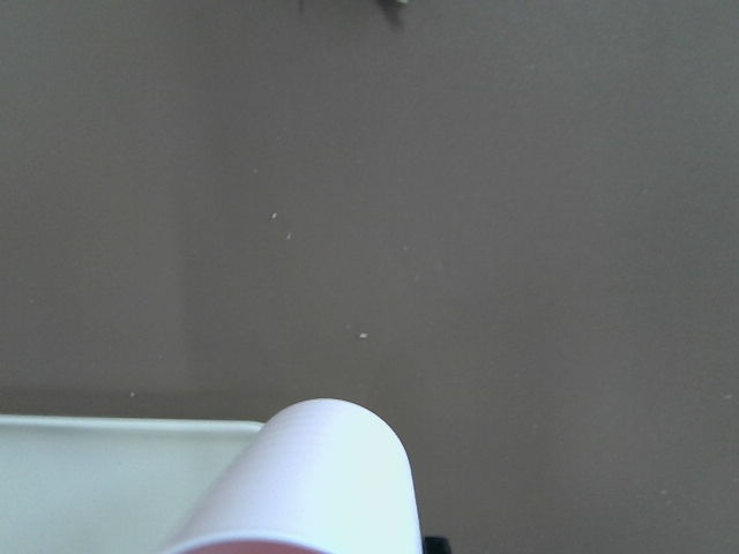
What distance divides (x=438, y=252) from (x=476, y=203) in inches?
0.93

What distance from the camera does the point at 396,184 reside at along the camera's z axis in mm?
211

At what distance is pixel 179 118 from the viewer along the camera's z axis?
22.7 centimetres

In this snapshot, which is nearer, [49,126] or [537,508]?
[537,508]

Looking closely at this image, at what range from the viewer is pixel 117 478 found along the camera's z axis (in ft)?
0.783

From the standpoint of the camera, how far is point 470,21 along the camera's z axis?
203mm

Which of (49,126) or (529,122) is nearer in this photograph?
(529,122)

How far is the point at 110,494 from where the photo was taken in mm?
240

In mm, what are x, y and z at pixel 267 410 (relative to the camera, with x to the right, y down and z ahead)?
(-44, 57, 225)

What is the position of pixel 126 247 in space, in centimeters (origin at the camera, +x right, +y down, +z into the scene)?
(-10.7, -1.2, 23.4)

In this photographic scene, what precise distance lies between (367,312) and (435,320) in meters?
0.027

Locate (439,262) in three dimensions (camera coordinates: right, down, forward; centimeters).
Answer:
(2.7, -0.5, 20.9)

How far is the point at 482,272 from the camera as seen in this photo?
0.206m

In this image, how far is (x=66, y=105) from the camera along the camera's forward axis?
23.7 cm

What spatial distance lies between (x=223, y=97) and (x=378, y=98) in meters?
0.066

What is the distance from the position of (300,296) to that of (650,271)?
0.439ft

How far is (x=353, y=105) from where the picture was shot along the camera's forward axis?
213 millimetres

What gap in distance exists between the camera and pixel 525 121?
20.1 cm

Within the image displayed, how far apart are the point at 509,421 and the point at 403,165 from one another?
0.108 m

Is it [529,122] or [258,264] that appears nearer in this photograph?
[529,122]

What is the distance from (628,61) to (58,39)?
238mm
